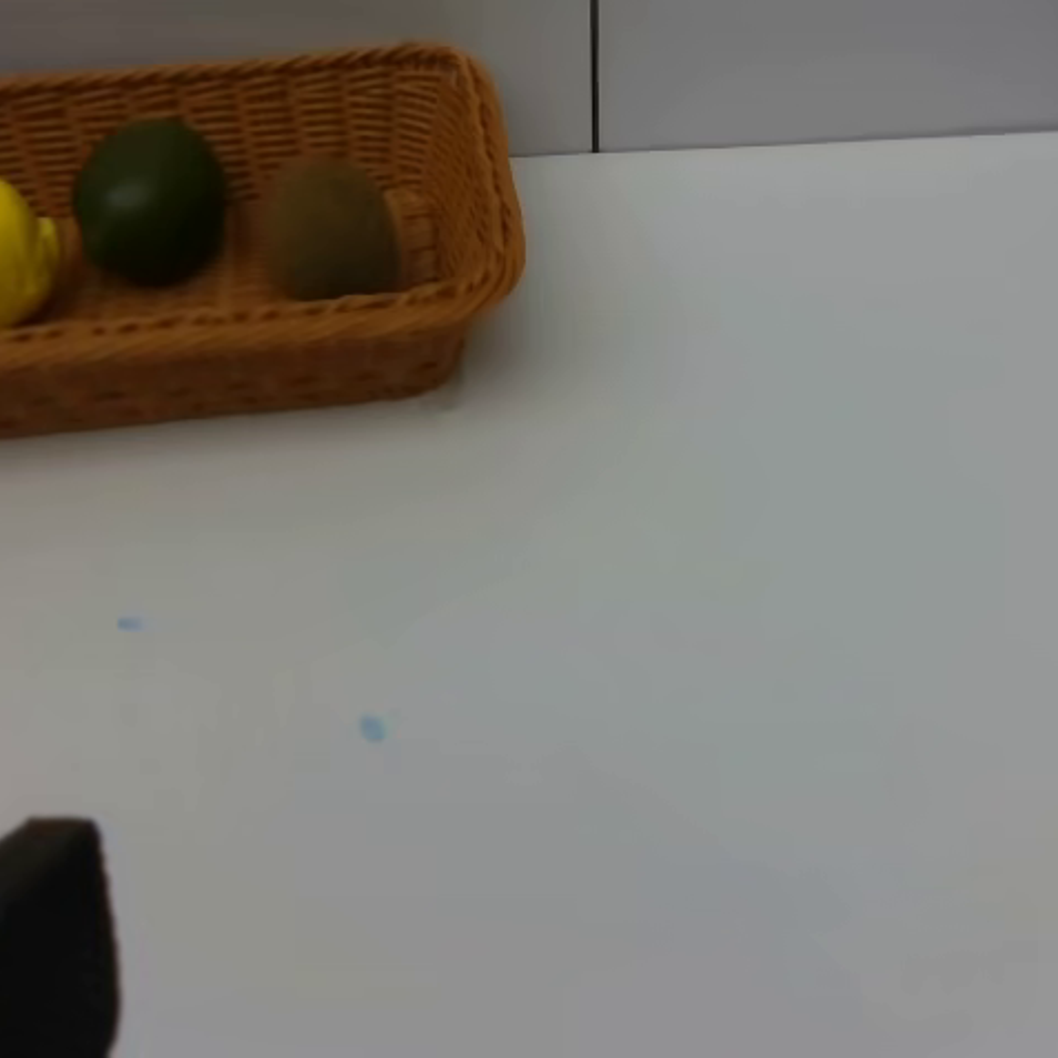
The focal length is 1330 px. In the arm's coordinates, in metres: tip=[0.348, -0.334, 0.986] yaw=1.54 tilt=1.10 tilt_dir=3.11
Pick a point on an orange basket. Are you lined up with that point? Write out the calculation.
Orange basket: pixel (202, 360)
Spot straight below the gripper: below the picture
Gap right in the picture ≈ -0.146 m
Gap up in the picture ≈ 0.325 m
Picture right, in the arm's axes = (cos(yaw), sin(yaw)) = (cos(1.54), sin(1.54)) = (0.031, 1.000)
Picture up, in the arm's axes = (-sin(yaw), cos(yaw)) = (-1.000, 0.031)
Move = gap right × picture right + gap up × picture up = -0.146 × (0.031, 1.000) + 0.325 × (-1.000, 0.031) = (-0.330, -0.136) m
Target = tip + move = (0.348, -0.334) + (-0.330, -0.136) = (0.018, -0.470) m
Distance to move = √((-0.330)² + (-0.136)²) = 0.357 m
Lined up (within 0.02 m)? 0.357 ≥ 0.02, so no
